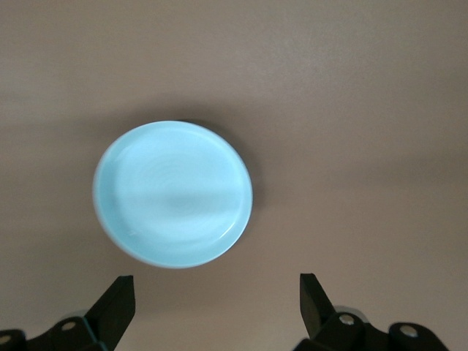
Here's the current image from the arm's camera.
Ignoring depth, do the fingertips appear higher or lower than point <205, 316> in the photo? higher
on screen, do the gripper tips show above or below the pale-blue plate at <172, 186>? below
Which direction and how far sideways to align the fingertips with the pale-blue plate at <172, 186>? left 6.3 cm
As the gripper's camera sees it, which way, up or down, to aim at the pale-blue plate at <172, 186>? up
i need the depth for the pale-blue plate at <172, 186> 34.1 cm
